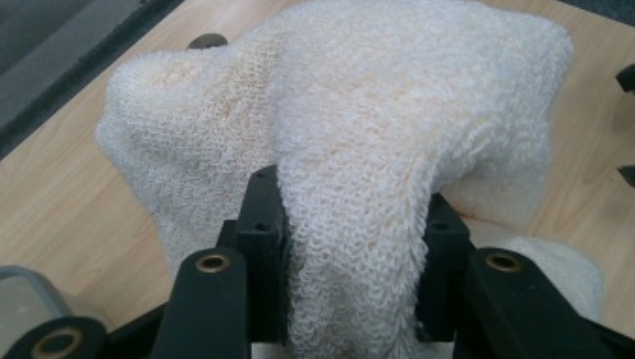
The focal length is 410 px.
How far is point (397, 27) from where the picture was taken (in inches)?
4.12

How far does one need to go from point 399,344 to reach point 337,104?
52 mm

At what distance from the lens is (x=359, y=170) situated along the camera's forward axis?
8.4cm

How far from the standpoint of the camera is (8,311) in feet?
0.910

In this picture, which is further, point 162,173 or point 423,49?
point 162,173

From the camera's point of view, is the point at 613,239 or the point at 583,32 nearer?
the point at 613,239

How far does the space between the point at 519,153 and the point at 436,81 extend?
0.029 meters

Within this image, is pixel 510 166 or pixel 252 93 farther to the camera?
pixel 252 93

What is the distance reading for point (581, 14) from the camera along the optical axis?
41.3 cm

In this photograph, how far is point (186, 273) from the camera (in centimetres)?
6.9

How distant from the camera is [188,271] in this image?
2.72 inches

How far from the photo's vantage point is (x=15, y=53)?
1.348m

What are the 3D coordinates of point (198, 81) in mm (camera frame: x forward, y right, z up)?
(139, -42, 34)

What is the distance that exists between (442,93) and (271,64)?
5.7 cm

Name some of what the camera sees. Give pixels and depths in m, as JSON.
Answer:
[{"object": "towel", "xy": [346, 164], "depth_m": 0.086}]

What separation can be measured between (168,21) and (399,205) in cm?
47.7

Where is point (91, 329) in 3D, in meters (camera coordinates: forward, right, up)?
(0.059, -0.034, -0.022)

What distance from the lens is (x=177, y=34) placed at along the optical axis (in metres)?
0.460
